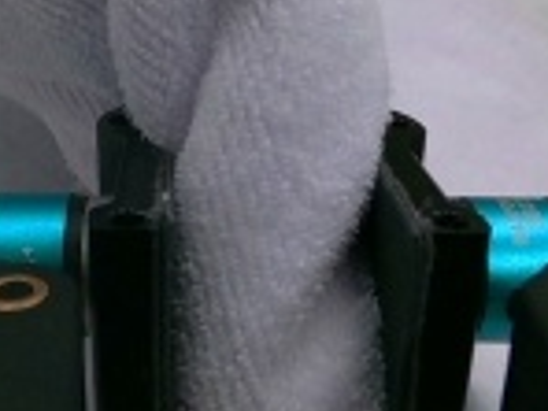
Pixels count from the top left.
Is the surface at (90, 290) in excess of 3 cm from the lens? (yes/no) Yes
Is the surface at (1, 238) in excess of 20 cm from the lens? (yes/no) No
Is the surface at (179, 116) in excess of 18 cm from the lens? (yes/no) No
